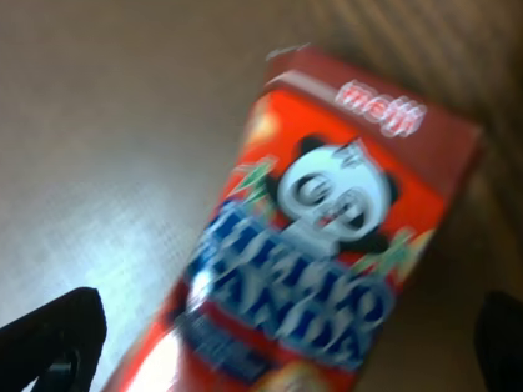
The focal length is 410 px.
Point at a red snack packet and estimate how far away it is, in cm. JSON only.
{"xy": [356, 155], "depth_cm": 11.4}
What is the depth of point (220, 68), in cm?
16.5
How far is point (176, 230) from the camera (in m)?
0.162
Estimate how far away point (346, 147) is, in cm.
11.4
